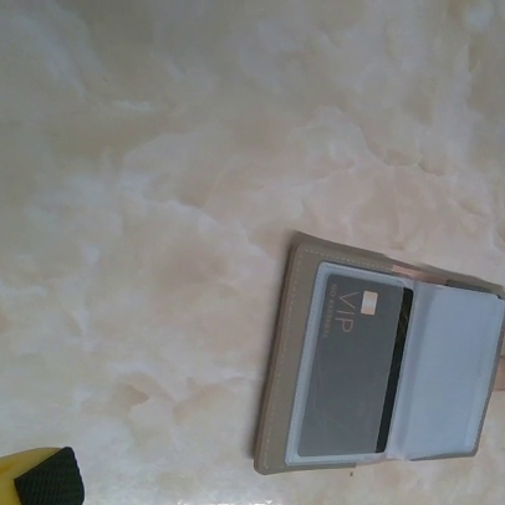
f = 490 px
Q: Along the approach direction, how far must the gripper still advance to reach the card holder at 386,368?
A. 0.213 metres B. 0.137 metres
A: B. 0.137 metres
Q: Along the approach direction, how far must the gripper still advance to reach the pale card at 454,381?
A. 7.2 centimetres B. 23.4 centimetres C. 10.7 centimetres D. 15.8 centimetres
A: D. 15.8 centimetres
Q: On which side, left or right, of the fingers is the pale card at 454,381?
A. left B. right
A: B. right
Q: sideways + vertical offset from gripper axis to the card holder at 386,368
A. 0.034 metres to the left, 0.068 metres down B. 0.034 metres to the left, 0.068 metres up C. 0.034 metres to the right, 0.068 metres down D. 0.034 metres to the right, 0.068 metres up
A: C. 0.034 metres to the right, 0.068 metres down
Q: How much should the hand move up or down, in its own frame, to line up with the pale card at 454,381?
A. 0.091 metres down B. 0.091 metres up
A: A. 0.091 metres down
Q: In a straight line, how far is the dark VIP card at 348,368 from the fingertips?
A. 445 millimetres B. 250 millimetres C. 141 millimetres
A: C. 141 millimetres
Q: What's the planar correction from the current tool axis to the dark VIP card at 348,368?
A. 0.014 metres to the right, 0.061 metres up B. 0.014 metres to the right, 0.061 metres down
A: B. 0.014 metres to the right, 0.061 metres down
